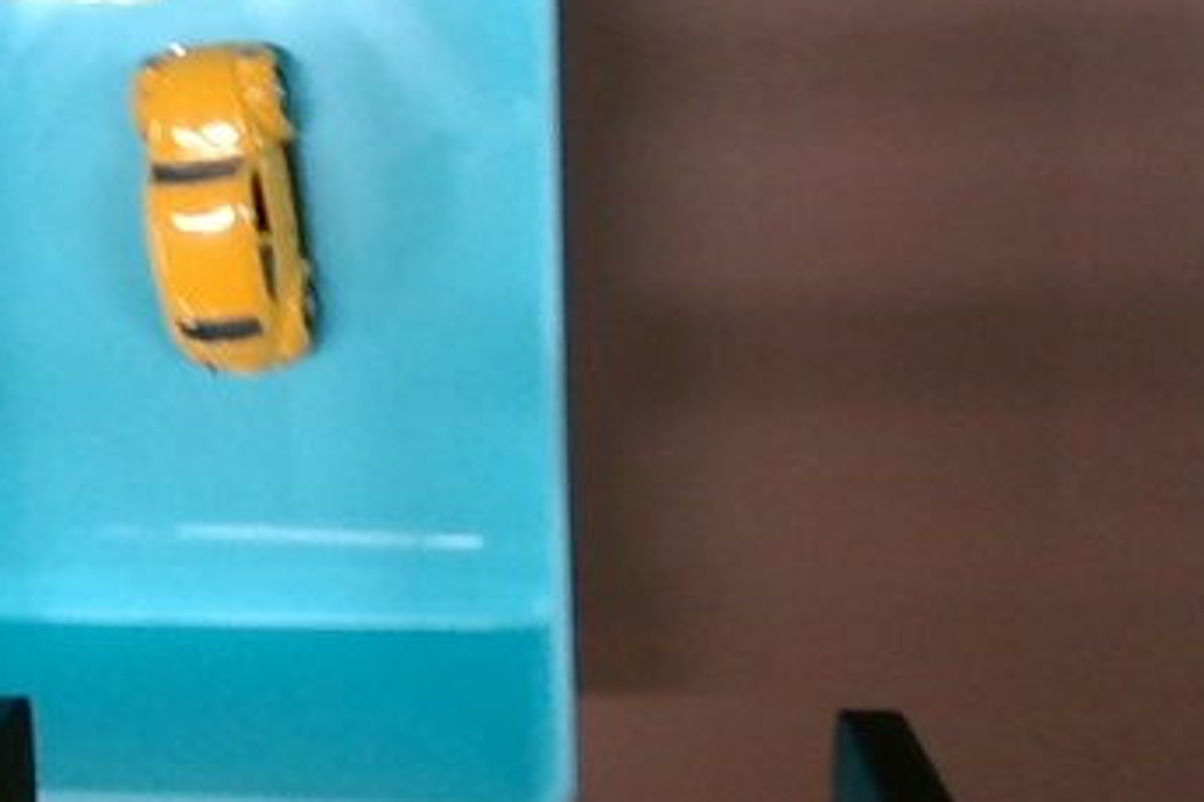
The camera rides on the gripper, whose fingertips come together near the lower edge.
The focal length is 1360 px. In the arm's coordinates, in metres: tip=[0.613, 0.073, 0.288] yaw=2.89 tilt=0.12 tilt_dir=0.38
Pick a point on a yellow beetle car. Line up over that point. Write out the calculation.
Yellow beetle car: pixel (236, 285)
Where the gripper would land: (559, 382)
Error right in the image ~ -0.105 m
Error up in the image ~ 0.017 m
Image right, in the arm's axes = (cos(yaw), sin(yaw)) = (cos(2.89), sin(2.89)) = (-0.969, 0.249)
Image up, in the arm's axes = (-sin(yaw), cos(yaw)) = (-0.249, -0.969)
Move = error right * image right + error up * image up = -0.105 * (-0.969, 0.249) + 0.017 * (-0.249, -0.969) = (0.098, -0.043) m
Goal = tip + move = (0.613, 0.073) + (0.098, -0.043) = (0.711, 0.030) m
Distance to move = sqrt(0.098**2 + (-0.043)**2) = 0.107 m
Already lined up (within 0.02 m)? 0.107 >= 0.02, so no
